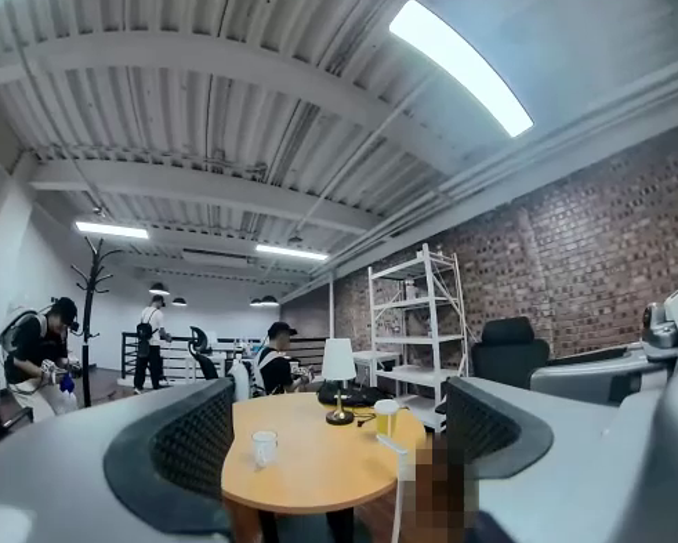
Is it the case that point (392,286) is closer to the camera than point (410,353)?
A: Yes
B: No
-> B
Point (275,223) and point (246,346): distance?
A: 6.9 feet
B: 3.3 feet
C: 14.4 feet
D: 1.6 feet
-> A
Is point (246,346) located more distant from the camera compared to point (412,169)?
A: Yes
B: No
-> A
